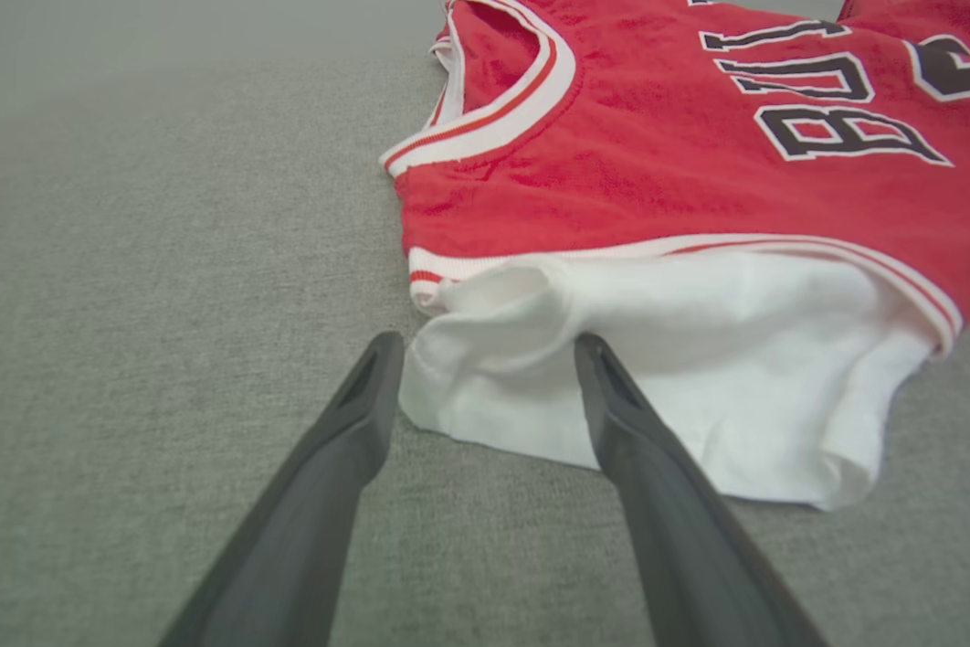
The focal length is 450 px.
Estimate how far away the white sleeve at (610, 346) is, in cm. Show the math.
Actual span ~ 11.4 cm
Endpoints: (438, 315), (892, 397)
Span in pixels = sqrt((892 - 438)**2 + (397 - 315)**2) = 461 px
Depth = focal length * actual span / span in pixels = 450 * 11.4 / 461 = 11.1 cm
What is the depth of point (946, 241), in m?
0.128
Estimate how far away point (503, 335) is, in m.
0.107
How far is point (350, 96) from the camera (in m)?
0.238
